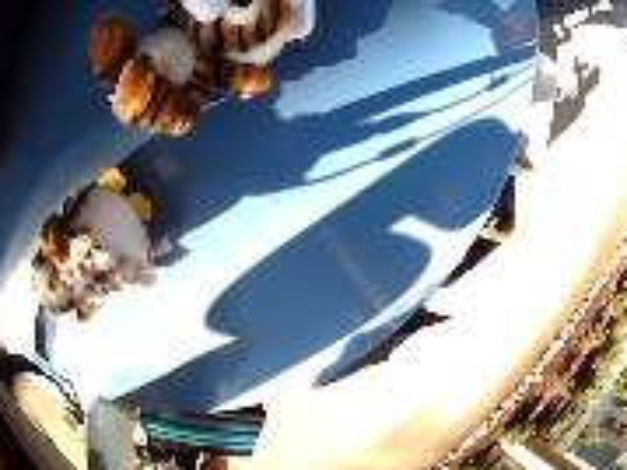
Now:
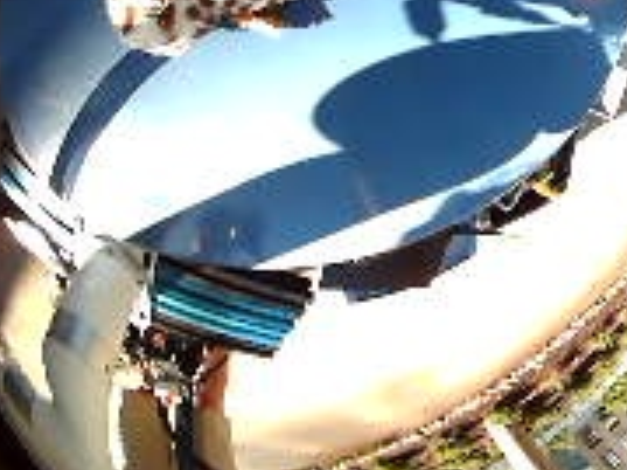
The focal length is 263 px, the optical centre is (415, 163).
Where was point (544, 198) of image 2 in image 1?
[494, 242]
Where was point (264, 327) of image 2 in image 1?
[238, 438]
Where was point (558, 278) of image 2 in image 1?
[534, 297]
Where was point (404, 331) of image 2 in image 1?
[389, 386]
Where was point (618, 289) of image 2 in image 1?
[599, 287]
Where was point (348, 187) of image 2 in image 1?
[255, 362]
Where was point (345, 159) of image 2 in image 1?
[243, 347]
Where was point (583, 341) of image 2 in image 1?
[577, 344]
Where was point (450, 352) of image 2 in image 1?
[442, 392]
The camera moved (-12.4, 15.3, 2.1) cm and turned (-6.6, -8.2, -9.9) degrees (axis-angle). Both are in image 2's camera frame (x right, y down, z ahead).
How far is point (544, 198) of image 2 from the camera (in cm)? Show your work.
Match in image 1: (494, 242)
Lens distortion: too large to triangulate
Depth ≈ 119.2 cm
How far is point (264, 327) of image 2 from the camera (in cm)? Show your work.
Match in image 1: (238, 438)
Lens distortion: too large to triangulate
Depth ≈ 34.1 cm
